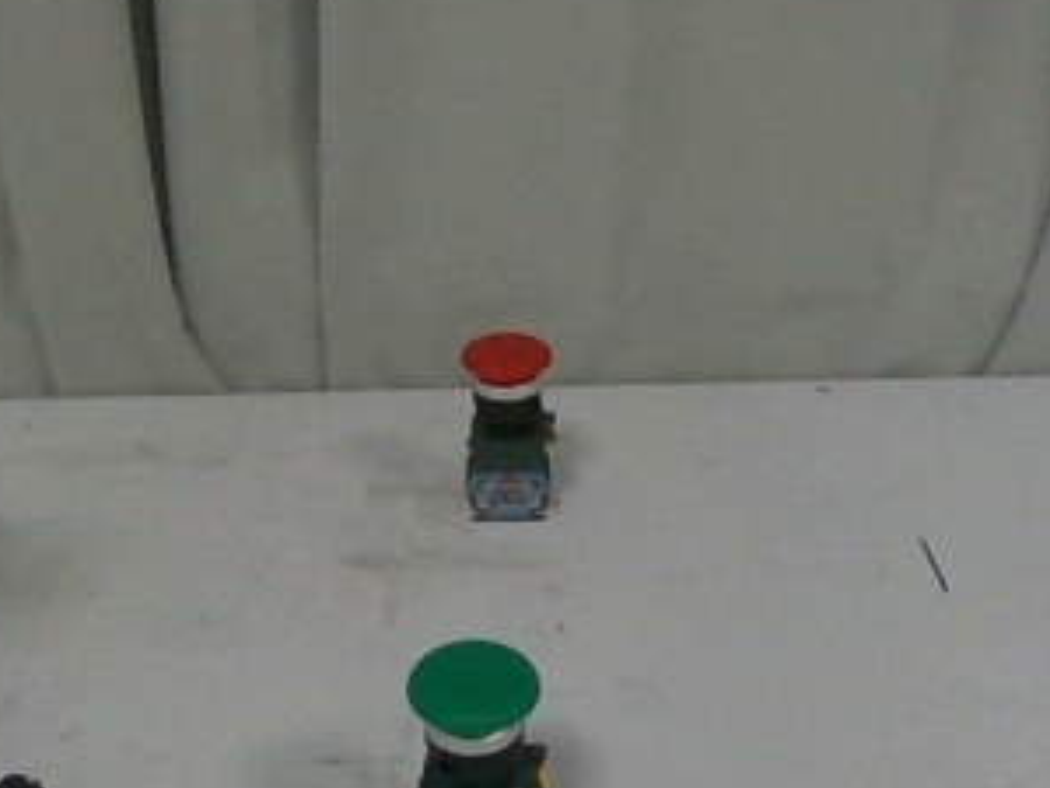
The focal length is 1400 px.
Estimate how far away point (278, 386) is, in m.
0.71
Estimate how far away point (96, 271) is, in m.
0.65
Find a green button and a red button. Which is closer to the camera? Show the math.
Green button: at (470, 688), depth ≈ 39.5 cm
Red button: at (502, 362), depth ≈ 57.5 cm
Comparison: 39.5 < 57.5
Closer: green button
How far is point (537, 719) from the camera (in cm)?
49.5
